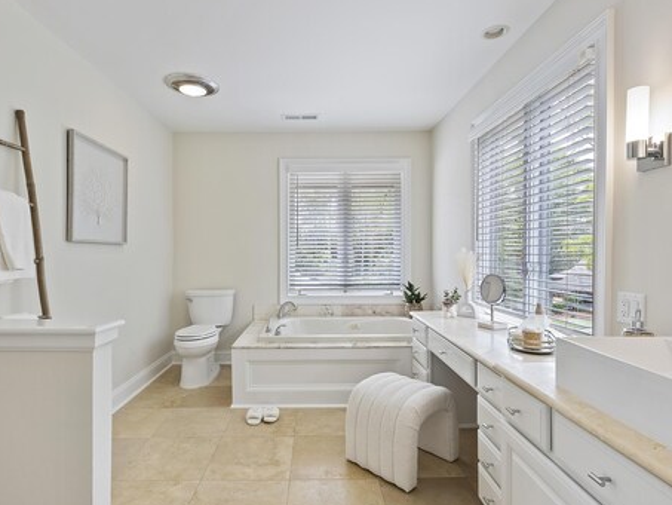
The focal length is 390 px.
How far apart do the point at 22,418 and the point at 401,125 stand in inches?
140

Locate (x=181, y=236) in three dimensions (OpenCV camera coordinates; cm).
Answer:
(-159, -15, 391)

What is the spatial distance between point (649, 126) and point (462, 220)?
70.0 inches

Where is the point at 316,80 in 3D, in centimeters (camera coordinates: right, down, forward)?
(-15, -121, 278)

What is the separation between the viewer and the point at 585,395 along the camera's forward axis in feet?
3.57

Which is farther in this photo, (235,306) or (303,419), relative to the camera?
(235,306)

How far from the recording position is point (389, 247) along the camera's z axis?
4.07m

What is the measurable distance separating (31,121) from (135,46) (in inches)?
28.9

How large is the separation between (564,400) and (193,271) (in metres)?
3.51

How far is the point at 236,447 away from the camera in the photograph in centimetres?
227

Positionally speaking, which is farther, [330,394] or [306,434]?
[330,394]

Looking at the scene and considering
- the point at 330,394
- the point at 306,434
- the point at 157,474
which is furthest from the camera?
the point at 330,394

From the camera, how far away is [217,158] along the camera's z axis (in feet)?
12.8

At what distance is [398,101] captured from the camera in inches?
126

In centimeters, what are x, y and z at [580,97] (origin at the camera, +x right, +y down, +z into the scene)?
(106, -67, 178)

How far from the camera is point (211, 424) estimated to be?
2.56m

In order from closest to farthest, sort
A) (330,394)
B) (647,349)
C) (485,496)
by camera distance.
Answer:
(647,349) → (485,496) → (330,394)

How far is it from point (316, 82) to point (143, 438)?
104 inches

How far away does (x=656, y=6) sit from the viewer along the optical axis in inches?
55.5

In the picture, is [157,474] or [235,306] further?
[235,306]

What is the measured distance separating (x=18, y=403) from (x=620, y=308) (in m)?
2.15

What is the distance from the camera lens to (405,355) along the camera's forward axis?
9.72 feet

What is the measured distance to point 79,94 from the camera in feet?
7.81
